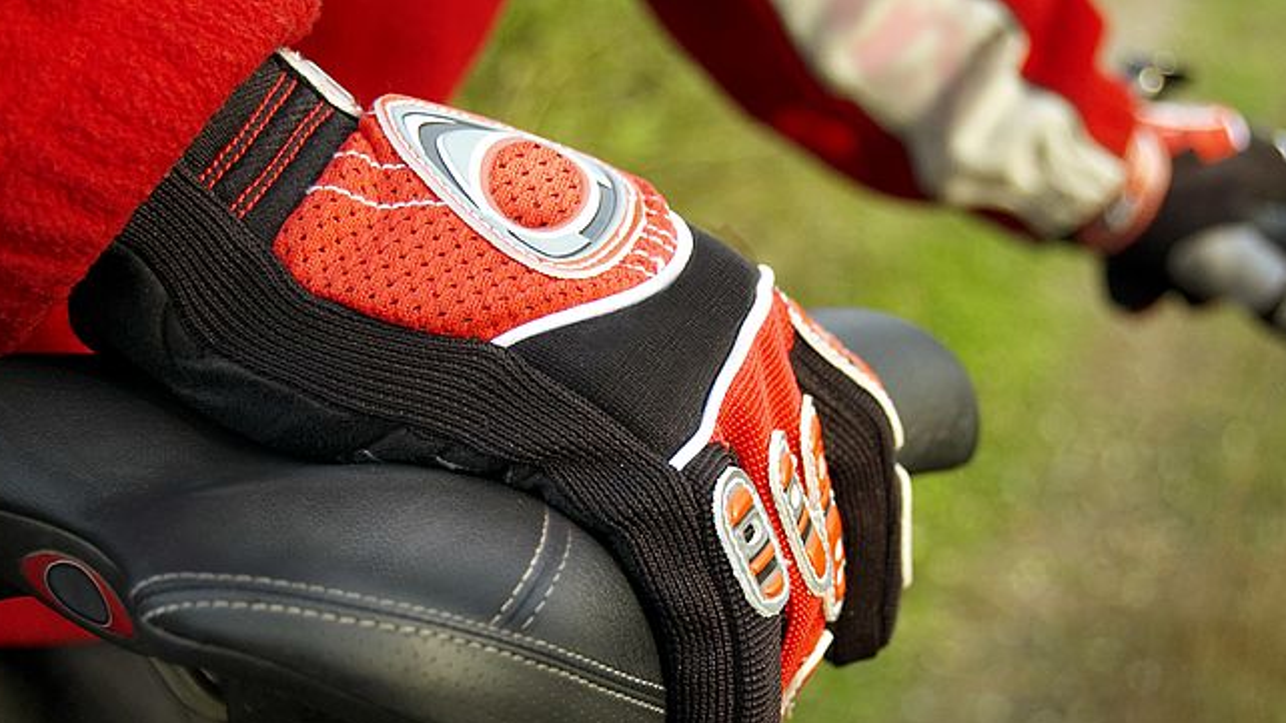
How wide is the glove velcro strap at (271, 143), so I know how far to open the claw? Roughly is fine.
Answer:
1 in
Please tell me the depth of the black bicycle saddle at (315, 567) as seen from the camera. Roughly is fine.
Answer:
20 in
How far back from the lens is the red and black glove at (535, 385)? Roughly is fine.
Answer:
22 in
